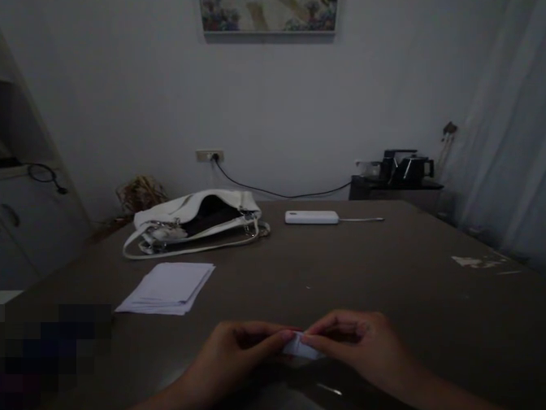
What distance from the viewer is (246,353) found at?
233 millimetres

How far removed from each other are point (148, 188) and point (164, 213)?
0.800 metres

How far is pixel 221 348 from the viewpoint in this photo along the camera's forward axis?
0.228 m

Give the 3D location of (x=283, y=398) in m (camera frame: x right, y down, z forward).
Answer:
(0.010, 0.243, 0.221)

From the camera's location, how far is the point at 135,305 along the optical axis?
1.209ft

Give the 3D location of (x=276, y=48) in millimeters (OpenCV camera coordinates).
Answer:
(20, -984, 1350)

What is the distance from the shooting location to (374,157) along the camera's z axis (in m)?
1.552

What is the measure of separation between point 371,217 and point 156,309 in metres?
0.629

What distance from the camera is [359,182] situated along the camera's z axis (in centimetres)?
152.3

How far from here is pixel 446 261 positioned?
2.116ft

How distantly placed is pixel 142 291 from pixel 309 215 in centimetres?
46.2

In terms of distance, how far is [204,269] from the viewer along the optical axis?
0.475 metres

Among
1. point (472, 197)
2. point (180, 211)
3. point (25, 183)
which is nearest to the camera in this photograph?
point (180, 211)

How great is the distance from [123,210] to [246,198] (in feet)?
3.834

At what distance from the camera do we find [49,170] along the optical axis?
45.95 inches

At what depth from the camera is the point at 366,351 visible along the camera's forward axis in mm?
221

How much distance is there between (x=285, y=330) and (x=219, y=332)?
2.64 inches

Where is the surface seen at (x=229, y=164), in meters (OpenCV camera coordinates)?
(-0.256, -0.313, 1.590)

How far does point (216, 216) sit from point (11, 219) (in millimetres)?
987

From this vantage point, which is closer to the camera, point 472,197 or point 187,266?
point 187,266

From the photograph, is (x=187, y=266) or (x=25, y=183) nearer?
(x=187, y=266)

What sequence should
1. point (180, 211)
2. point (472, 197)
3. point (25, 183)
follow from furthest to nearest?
point (472, 197), point (25, 183), point (180, 211)
